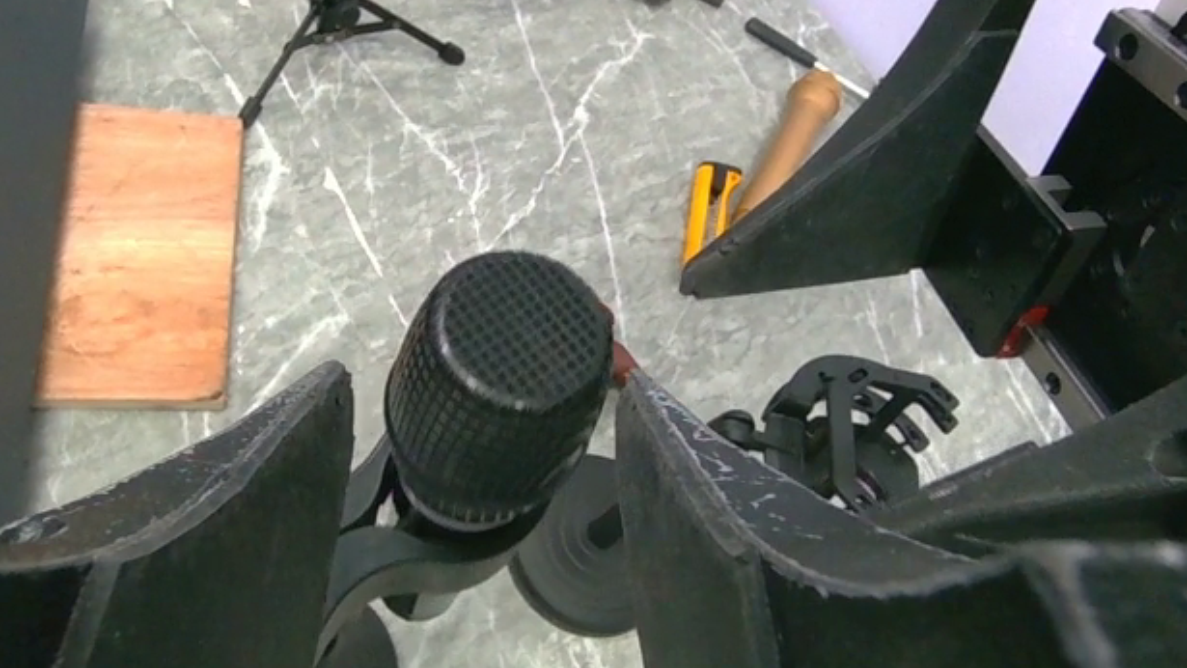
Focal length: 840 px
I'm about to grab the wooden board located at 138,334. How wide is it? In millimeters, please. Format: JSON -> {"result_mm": 100}
